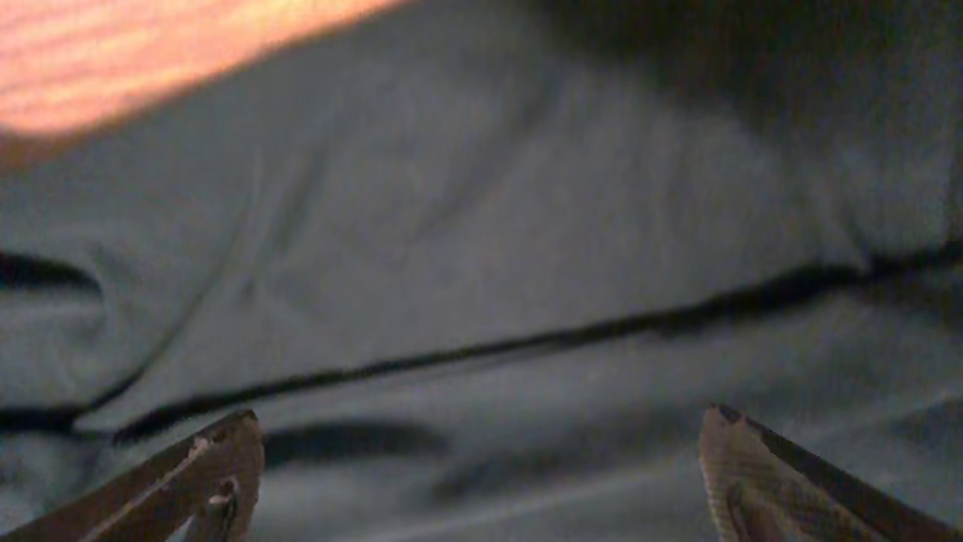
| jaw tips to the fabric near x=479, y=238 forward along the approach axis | 13 centimetres |
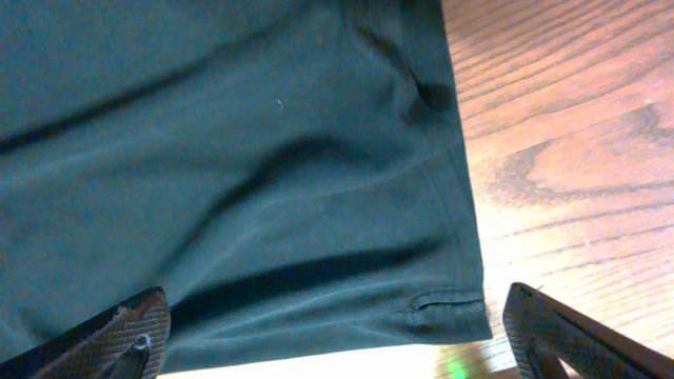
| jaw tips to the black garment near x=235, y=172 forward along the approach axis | 13 centimetres |
